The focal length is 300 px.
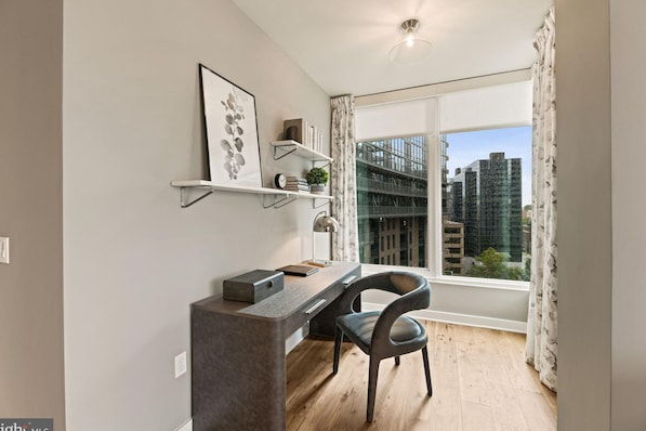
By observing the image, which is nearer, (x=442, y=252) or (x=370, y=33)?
(x=370, y=33)

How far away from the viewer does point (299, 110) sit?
2.89 m

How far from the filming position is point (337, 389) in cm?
208

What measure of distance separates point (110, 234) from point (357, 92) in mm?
3076

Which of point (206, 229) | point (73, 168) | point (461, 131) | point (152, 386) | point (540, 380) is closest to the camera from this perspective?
point (73, 168)

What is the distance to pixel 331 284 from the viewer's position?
2104 millimetres

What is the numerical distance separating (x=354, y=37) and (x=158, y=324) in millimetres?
2451

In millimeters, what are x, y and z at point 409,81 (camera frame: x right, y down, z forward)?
(954, -1475, 3224)

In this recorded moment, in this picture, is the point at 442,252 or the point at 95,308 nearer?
the point at 95,308

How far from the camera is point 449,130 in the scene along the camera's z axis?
3274mm

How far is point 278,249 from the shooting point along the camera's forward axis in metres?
2.51

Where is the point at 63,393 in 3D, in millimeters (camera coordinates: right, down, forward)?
(-966, 661, 1112)

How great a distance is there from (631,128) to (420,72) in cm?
252

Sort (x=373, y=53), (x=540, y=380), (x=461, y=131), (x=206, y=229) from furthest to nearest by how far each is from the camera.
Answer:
(x=461, y=131) → (x=373, y=53) → (x=540, y=380) → (x=206, y=229)

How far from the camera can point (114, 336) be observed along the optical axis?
1264 mm

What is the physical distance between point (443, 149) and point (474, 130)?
37 cm

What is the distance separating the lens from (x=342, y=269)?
2560mm

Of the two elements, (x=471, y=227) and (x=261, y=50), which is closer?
(x=261, y=50)

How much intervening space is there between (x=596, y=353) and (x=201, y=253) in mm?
1745

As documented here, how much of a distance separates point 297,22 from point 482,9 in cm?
133

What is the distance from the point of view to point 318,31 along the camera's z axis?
2.33m

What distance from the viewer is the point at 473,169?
3244 mm

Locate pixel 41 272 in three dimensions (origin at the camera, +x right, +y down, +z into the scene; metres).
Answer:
(-1.11, 0.22, 1.17)
